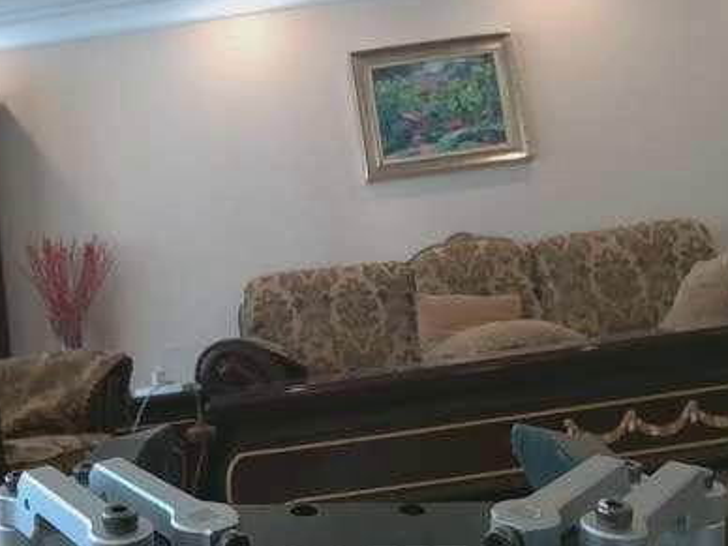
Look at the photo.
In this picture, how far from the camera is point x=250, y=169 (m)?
Maybe 3.560 m.
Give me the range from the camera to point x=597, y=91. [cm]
369.2 cm from the camera.
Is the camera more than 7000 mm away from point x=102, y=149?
No
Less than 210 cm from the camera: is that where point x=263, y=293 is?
No
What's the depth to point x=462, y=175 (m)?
The depth is 3.611 m.
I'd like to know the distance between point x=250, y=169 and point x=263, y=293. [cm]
I'd say 70.3 cm.
